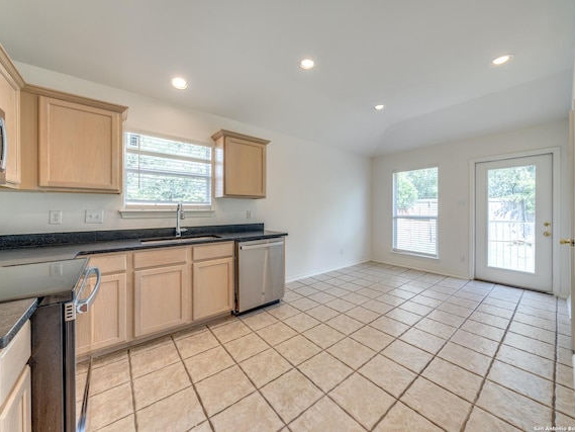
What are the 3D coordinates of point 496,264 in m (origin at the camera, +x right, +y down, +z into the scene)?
(3.39, 0.78, 3.69)

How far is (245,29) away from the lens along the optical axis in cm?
207

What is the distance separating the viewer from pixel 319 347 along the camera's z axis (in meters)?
2.10

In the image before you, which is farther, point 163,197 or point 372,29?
point 163,197

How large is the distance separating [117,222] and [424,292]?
12.9 ft

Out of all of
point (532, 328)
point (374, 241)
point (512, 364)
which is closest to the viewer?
point (512, 364)

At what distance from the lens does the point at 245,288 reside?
2.74 m

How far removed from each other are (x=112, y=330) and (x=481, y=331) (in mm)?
3373

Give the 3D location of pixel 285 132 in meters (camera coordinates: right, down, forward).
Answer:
(-0.02, -1.34, 3.81)

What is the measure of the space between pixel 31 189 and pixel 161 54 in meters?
1.59

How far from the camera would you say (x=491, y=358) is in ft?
6.12

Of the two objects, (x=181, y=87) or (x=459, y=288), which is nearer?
(x=181, y=87)

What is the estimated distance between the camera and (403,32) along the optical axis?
2.00 meters

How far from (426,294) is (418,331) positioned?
3.76ft

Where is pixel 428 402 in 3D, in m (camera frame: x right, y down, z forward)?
(0.91, 1.19, 1.48)

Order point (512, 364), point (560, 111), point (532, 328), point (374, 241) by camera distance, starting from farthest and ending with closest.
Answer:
point (374, 241)
point (560, 111)
point (532, 328)
point (512, 364)

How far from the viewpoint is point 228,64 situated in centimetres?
248

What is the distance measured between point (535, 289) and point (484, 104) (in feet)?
9.06

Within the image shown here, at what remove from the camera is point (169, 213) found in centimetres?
285

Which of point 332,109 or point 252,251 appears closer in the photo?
point 252,251

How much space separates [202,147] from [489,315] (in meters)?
3.97

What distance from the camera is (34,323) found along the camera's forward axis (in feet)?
3.18

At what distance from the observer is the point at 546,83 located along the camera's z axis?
2598mm
